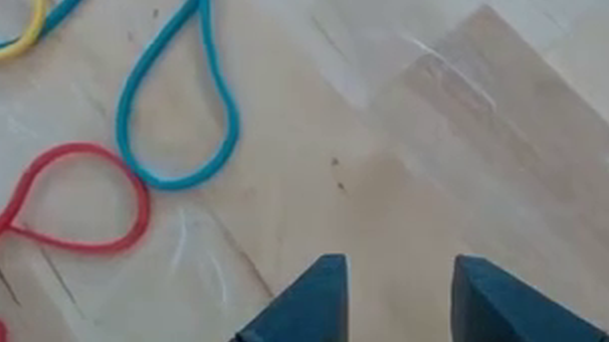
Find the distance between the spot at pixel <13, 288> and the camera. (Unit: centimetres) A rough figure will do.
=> 17 centimeters
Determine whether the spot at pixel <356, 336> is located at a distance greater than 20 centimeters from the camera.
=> no
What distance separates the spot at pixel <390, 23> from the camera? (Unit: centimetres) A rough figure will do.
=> 17 centimeters
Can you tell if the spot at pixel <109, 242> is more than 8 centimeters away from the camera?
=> yes
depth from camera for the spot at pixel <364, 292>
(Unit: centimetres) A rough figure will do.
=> 16 centimeters
